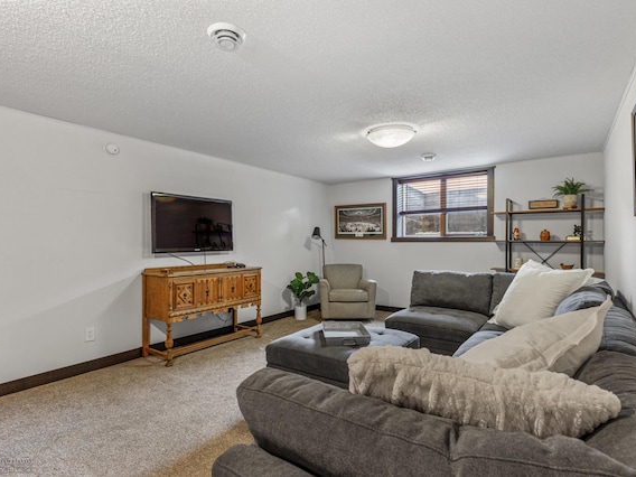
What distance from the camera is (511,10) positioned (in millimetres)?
1633

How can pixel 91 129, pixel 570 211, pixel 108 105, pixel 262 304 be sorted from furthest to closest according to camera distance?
pixel 262 304 → pixel 570 211 → pixel 91 129 → pixel 108 105

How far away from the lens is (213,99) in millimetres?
2669

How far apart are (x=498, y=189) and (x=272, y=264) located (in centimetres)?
334

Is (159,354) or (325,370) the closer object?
(325,370)

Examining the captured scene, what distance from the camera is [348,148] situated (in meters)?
4.01

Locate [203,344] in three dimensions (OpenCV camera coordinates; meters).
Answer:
(-1.21, 1.12, 3.81)

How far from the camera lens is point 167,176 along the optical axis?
3966mm

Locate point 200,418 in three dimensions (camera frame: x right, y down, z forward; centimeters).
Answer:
(-78, 121, 241)

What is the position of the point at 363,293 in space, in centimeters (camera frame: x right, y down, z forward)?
(65, 79, 505)

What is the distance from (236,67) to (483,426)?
2.21 meters

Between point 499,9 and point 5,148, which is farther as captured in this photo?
point 5,148

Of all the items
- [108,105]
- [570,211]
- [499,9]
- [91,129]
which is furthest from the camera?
[570,211]

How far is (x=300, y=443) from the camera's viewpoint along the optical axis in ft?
2.45

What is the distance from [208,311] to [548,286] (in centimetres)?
307

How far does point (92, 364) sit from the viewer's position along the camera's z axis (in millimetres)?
3309

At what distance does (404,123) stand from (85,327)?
342 centimetres

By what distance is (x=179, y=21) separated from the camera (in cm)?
175

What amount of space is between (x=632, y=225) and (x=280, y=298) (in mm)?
4213

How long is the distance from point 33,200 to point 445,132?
366 centimetres

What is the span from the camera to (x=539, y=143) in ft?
12.5

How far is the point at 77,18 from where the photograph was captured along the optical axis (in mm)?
1733

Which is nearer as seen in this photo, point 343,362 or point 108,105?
point 343,362
